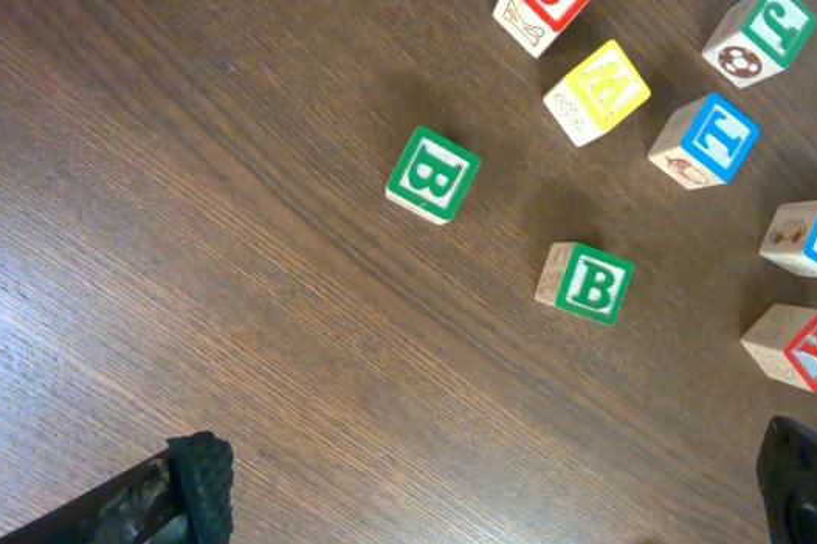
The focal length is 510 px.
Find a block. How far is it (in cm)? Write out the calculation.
Position in the image: (600, 92)
Opposite edges: (561, 123), (633, 67)
Apparent size = √((633 - 561)² + (123 - 67)²) = 91 px
Real size ≈ 3.9 cm
Distance from the camera = focal length × real size / apparent size = 510 × 3.9 / 91 = 21.9 cm
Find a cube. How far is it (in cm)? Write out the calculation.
Position in the image: (583, 281)
Opposite edges: (545, 268), (624, 295)
Apparent size = √((624 - 545)² + (295 - 268)²) = 83 px
Real size ≈ 3.8 cm
Distance from the camera = focal length × real size / apparent size = 510 × 3.8 / 83 = 23.3 cm
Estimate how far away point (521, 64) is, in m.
0.239
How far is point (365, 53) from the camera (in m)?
0.227
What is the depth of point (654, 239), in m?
0.257
